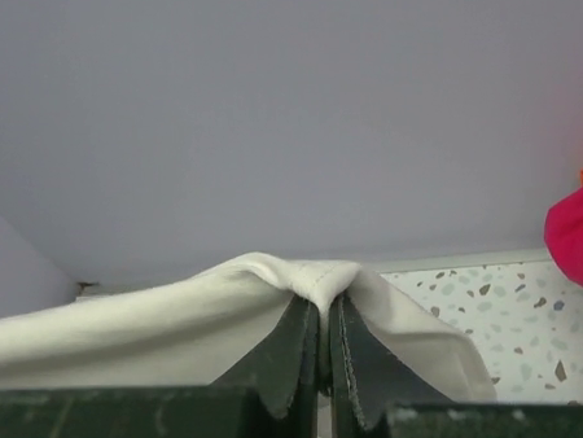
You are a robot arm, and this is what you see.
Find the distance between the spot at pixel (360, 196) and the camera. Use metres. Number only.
0.695
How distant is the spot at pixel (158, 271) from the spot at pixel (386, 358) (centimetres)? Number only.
89.7
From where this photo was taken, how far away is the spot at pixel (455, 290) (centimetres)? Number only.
69.2
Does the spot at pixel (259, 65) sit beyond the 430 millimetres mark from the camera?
Yes.
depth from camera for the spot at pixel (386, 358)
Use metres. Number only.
0.090
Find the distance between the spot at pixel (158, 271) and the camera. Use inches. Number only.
37.2
